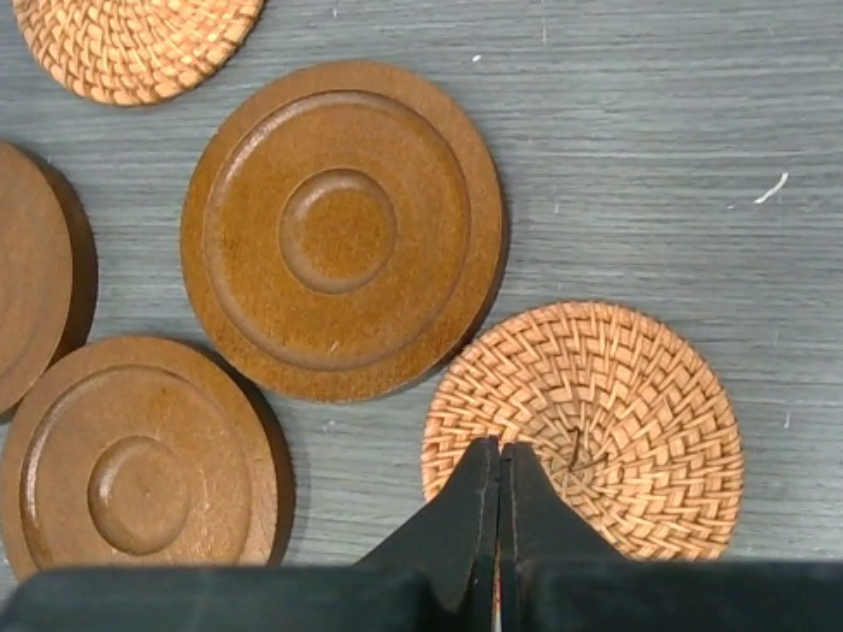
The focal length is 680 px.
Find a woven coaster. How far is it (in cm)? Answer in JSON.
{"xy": [130, 28], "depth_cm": 23.8}
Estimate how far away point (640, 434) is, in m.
0.199
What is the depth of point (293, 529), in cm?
22.6
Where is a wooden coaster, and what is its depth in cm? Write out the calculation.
Location: (343, 231)
Edge pixels: (318, 65), (365, 396)
Apparent size = √((365 − 318)² + (396 − 65)²) = 334 px
Physical size ≈ 10.8 cm
Distance = focal length × physical size ÷ apparent size = 680 × 10.8 ÷ 334 = 22.0 cm
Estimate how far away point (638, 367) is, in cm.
20.0
